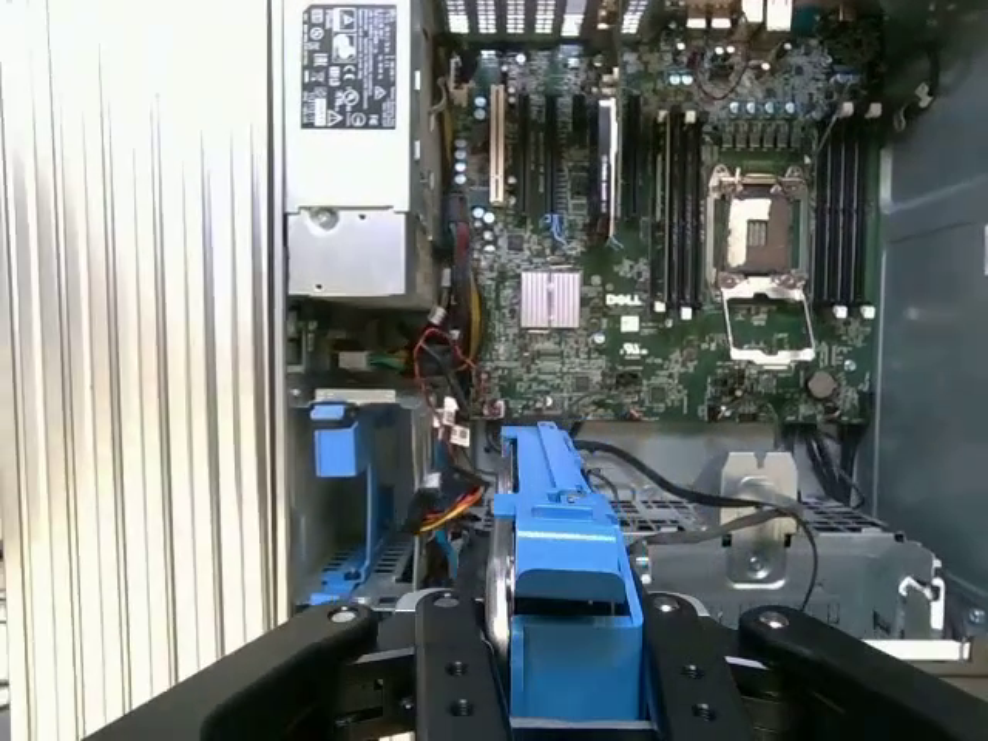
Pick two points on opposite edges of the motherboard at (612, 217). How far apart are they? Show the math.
Actual size ≈ 31.6 cm
Edge pixels: (460, 216), (877, 221)
Apparent size = √((877 - 460)² + (221 - 216)²) = 417 px
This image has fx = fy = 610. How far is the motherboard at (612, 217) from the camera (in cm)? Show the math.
Distance = focal length · actual size / apparent size = 610 · 31.6 / 417 = 46.2 cm
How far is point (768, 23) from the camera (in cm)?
42.1
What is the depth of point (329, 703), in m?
0.092
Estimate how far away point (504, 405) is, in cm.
46.2
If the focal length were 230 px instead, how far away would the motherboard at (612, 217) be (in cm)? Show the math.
Distance = focal length · actual size / apparent size = 230 · 31.6 / 417 = 17.4 cm
